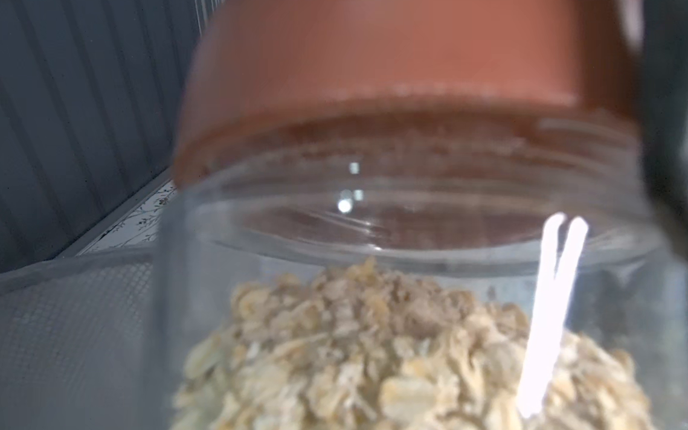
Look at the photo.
Operator: Depth of the point at 163,186 from the viewer?
Robot: 29.4 inches
Operator: depth from camera for the point at 139,269
Robot: 9.0 inches
Operator: what depth is the point at 68,11 at
Robot: 22.7 inches
Operator: Tell me how far into the scene the point at 35,0 sits, measured from the camera.
Robot: 21.3 inches
